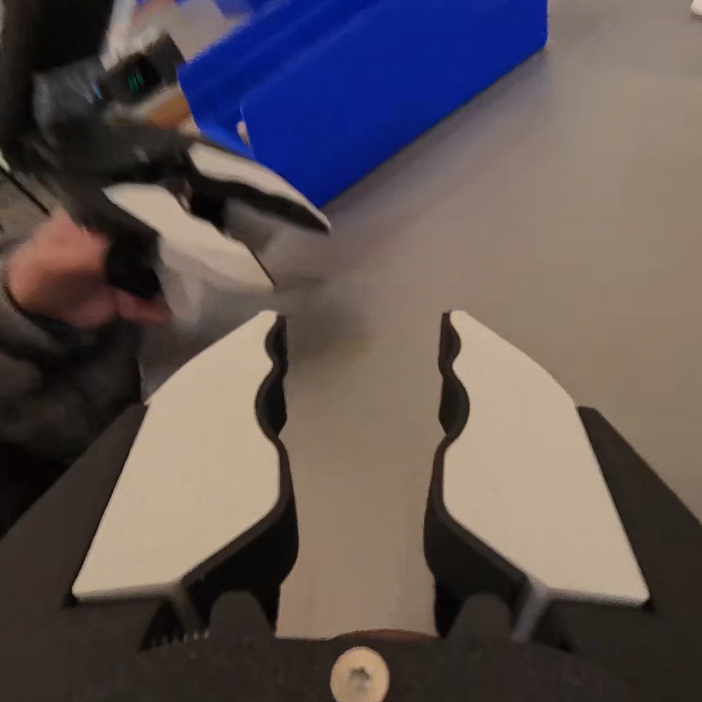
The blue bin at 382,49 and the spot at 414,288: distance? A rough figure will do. Around 186 mm.
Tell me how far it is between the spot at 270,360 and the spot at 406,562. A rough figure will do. I get 129 mm.
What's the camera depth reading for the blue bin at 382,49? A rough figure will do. It's about 342 mm away.
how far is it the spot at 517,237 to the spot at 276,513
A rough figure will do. About 256 mm.
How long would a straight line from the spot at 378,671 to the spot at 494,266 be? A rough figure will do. 253 mm or so.
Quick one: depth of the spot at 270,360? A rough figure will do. The spot at 270,360 sits about 104 mm away.
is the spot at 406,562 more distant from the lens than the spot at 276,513 yep
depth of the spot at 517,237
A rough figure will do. The depth is 282 mm.
